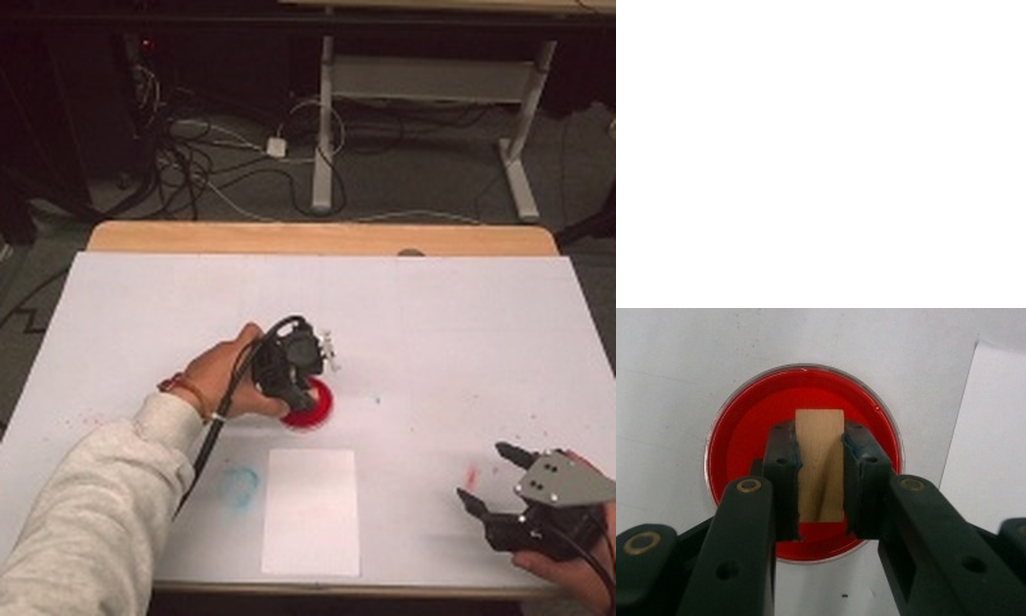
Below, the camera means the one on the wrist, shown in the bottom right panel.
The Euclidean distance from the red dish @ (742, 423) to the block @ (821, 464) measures 3.8 centimetres.
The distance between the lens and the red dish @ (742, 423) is 10.9 centimetres.
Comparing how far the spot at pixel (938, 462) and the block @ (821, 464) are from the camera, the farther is the spot at pixel (938, 462).
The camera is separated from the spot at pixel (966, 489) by 12.6 centimetres.
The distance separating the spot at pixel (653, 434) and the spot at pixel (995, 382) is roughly 15.2 centimetres.
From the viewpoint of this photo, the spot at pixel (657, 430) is 12.0 centimetres away.
